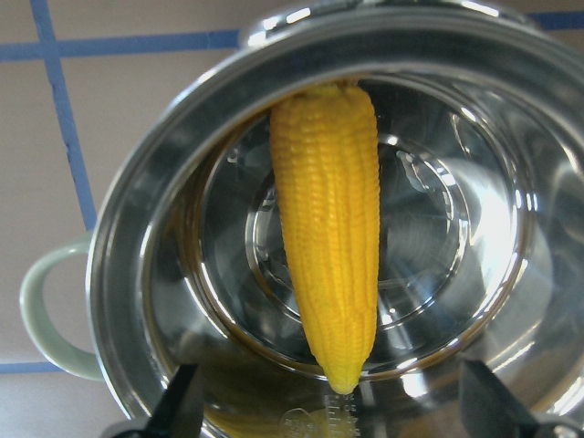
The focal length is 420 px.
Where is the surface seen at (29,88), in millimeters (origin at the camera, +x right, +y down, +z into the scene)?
(-166, -81, 262)

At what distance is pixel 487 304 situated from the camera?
0.823 ft

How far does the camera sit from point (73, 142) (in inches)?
10.84

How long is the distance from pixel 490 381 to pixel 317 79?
0.364ft

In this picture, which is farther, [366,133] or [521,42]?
[366,133]

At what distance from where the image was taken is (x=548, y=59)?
0.449 ft

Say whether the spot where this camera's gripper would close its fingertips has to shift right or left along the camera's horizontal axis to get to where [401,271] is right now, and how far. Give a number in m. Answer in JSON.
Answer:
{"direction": "right", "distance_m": 0.055}

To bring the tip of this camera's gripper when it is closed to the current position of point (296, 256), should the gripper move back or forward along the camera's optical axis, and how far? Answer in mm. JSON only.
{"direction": "forward", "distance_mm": 49}

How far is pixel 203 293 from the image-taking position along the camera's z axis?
0.775ft

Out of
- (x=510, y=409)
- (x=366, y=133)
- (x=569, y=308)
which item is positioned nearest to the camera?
(x=510, y=409)

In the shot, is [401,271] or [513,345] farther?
[401,271]

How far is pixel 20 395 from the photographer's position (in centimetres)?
35.9

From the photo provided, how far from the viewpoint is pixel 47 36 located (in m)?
0.251

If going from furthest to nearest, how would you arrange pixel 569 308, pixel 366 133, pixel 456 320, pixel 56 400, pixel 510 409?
pixel 56 400 → pixel 456 320 → pixel 569 308 → pixel 366 133 → pixel 510 409

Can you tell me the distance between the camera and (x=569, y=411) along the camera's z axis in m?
0.192

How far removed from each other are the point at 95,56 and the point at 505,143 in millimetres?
240

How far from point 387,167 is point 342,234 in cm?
7.2

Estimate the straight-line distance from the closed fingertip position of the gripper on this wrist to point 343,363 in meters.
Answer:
0.075

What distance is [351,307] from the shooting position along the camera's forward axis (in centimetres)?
21.4

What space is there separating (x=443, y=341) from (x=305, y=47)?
200mm

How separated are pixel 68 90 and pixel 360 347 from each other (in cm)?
23.4

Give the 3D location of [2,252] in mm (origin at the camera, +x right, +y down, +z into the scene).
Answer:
(-214, 25, 307)

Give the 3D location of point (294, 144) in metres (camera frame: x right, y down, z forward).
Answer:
(-0.001, -0.032, 0.182)

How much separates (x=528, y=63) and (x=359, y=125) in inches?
2.57

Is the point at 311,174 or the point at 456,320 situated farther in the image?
the point at 456,320

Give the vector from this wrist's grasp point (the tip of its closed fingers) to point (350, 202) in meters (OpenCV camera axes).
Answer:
(0.013, -0.066, 0.029)

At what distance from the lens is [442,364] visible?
0.832ft
